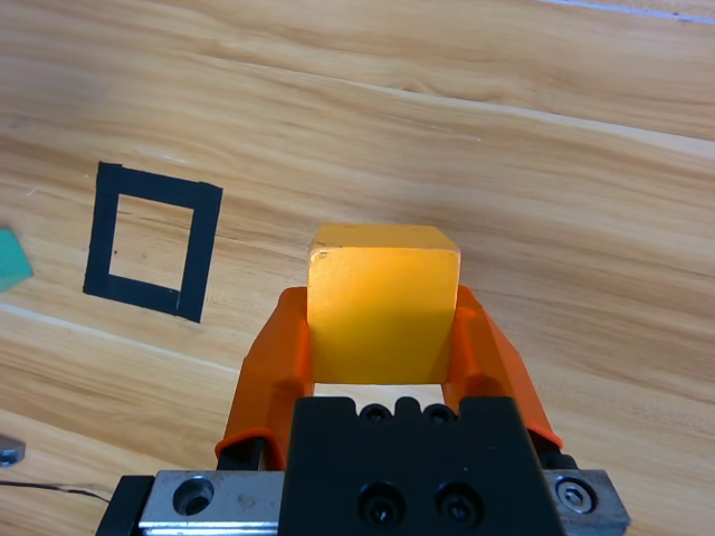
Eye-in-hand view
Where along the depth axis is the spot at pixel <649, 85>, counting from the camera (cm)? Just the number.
26.1
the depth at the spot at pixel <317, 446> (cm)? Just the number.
7.3
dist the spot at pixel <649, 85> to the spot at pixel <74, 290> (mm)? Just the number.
428
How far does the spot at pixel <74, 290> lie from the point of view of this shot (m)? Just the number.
0.344
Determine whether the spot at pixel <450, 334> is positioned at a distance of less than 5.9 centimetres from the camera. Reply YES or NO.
NO
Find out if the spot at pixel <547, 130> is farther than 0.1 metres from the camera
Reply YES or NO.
YES
